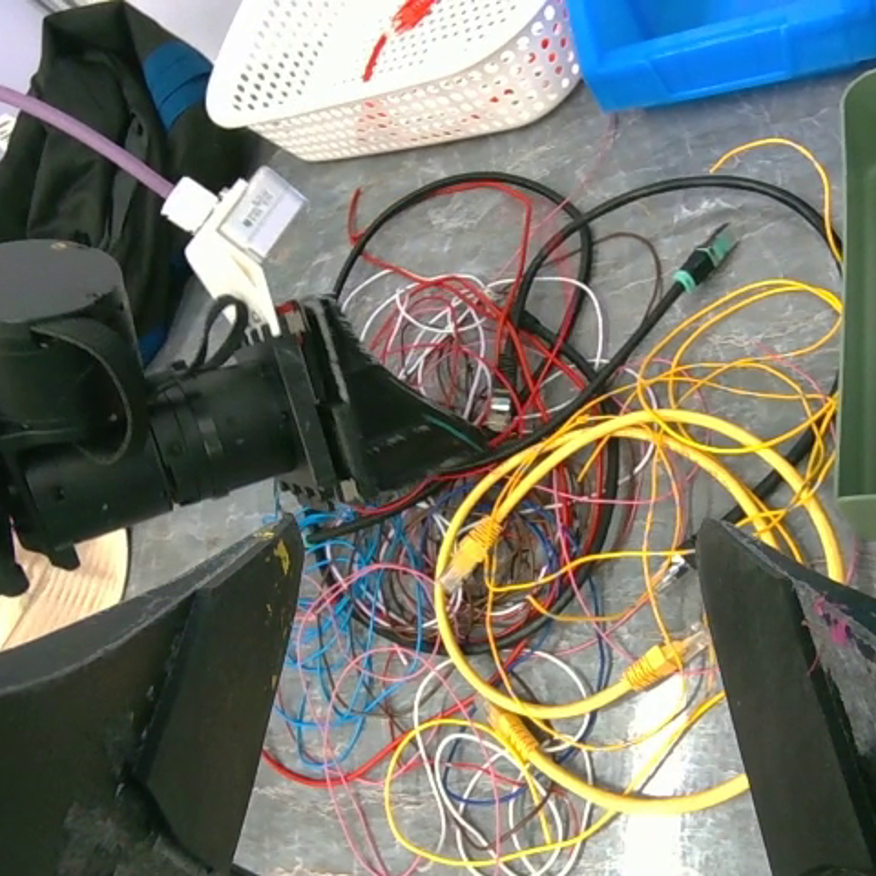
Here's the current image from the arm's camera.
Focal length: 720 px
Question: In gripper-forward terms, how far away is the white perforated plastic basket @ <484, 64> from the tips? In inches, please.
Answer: 14.7in.

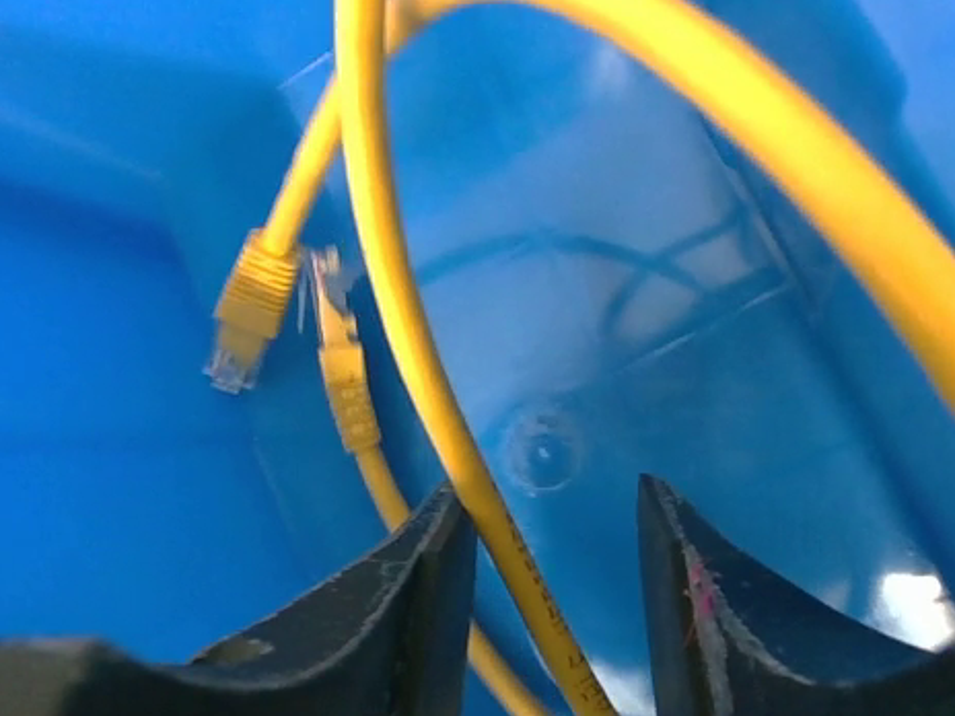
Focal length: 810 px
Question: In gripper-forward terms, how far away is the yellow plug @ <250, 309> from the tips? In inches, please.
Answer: 1.8in.

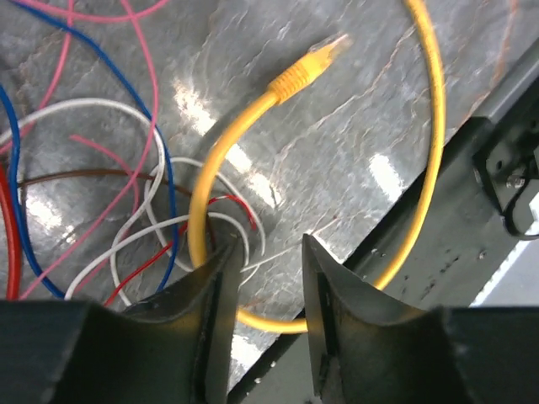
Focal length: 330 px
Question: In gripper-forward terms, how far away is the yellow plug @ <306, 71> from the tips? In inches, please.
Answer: 1.7in.

